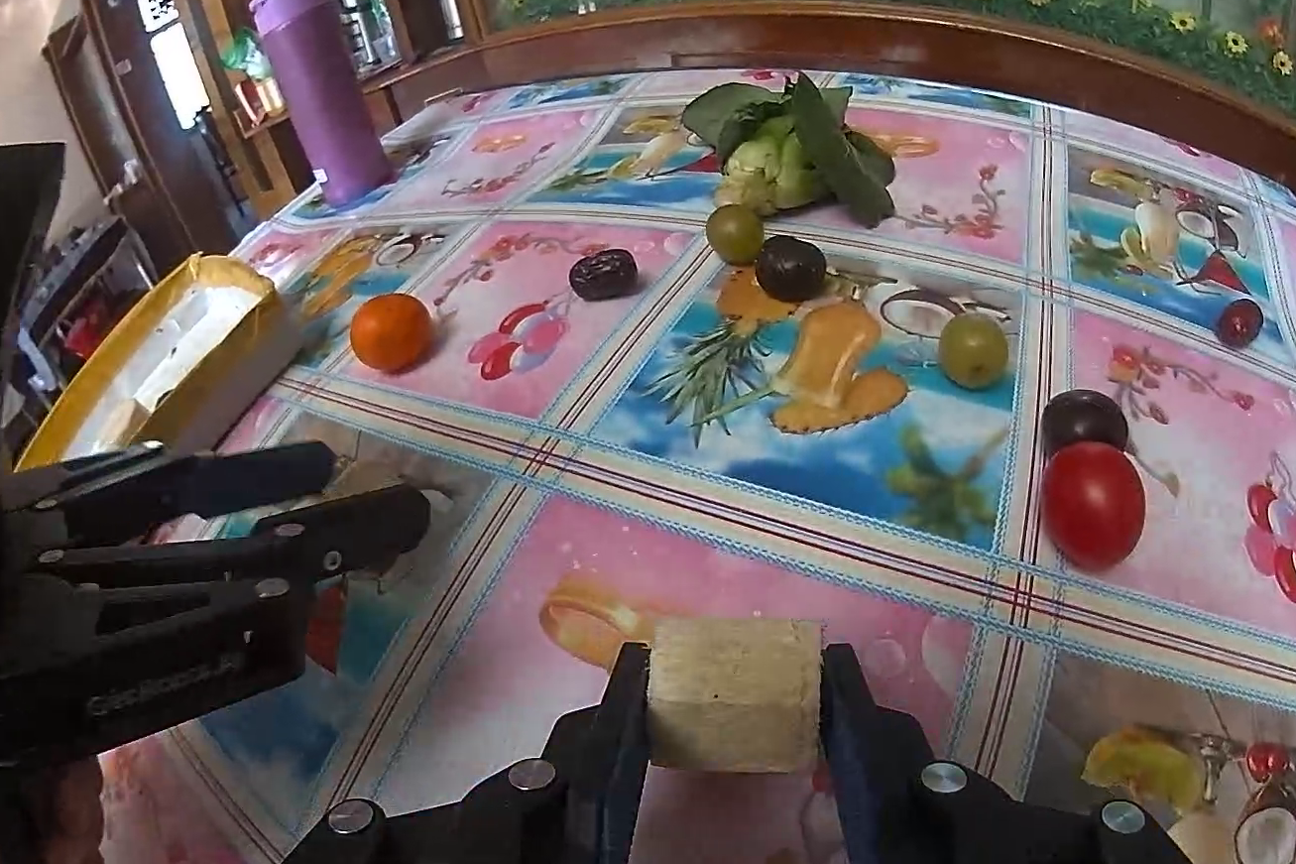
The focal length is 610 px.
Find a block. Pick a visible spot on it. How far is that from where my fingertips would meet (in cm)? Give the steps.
Where the fingertips would meet: pixel (734, 670), depth ~ 12.9 cm
Block: pixel (737, 696), depth ~ 10.0 cm
Ahead = object depth - fingertip depth = 10.0 - 12.9 = -2.9 cm
Right of the fingertips ~ 0.0 cm
Down from the fingertips ~ -0.4 cm
Total distance = sqrt(ahead**2 + right**2 + down**2) = sqrt((-2.9)**2 + 0.0**2 + (-0.4)**2) = 2.9 cm
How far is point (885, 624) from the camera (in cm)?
14.2
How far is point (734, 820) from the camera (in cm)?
11.9
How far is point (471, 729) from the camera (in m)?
0.135
